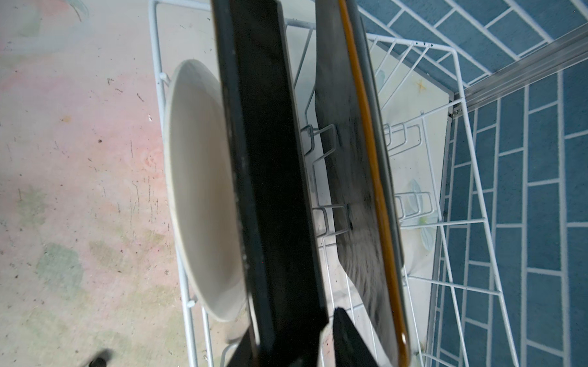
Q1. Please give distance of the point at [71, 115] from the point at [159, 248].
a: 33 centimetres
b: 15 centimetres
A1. b

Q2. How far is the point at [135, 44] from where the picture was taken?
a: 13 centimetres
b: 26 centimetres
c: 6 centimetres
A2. b

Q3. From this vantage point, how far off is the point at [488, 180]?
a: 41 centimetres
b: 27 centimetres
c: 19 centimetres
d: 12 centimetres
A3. a

